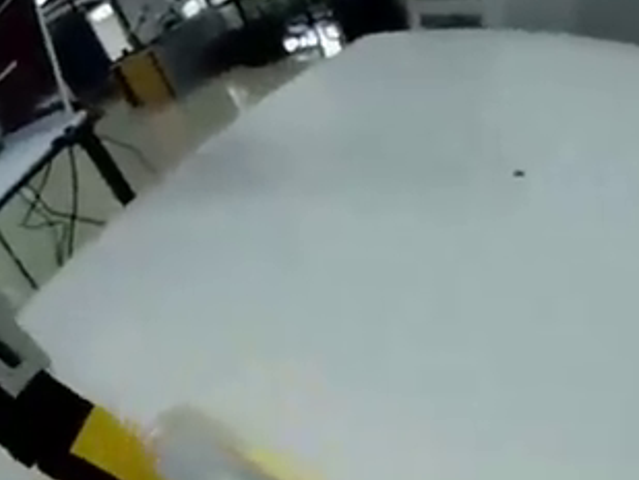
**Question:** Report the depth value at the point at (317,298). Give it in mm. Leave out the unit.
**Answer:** 323

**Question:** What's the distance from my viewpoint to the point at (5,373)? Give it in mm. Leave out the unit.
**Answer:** 107

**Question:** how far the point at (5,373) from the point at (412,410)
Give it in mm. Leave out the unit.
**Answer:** 203

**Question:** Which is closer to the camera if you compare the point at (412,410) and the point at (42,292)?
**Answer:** point at (412,410)

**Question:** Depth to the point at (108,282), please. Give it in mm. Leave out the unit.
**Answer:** 447

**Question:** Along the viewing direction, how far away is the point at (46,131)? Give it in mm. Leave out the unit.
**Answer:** 580

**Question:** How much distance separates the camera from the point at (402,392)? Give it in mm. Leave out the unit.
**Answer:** 240

